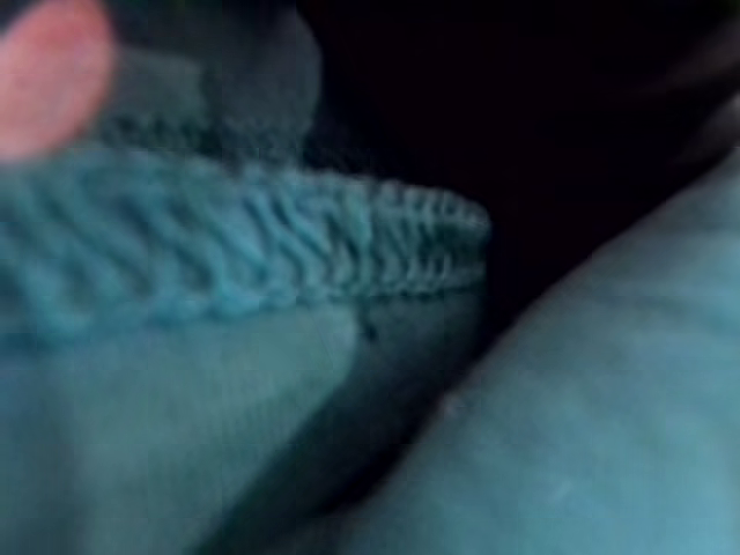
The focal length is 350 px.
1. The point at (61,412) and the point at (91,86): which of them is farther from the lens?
That's the point at (91,86).
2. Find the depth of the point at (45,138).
66 mm.
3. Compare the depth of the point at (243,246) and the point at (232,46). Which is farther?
Probably the point at (232,46).
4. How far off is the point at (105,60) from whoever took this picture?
Estimated at 68 mm.
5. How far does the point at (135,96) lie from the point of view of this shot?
It's roughly 68 mm from the lens.
